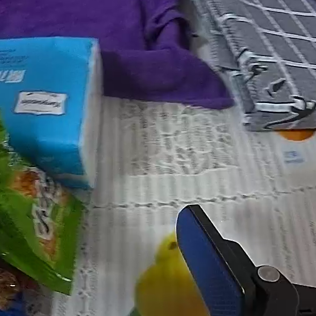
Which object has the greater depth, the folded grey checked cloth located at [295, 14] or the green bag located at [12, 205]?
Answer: folded grey checked cloth
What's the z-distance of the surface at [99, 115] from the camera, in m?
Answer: 0.21
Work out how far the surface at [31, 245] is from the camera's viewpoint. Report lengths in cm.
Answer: 12
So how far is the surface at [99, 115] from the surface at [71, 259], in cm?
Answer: 10
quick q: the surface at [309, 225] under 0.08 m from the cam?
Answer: no
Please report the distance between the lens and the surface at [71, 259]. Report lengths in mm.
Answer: 141
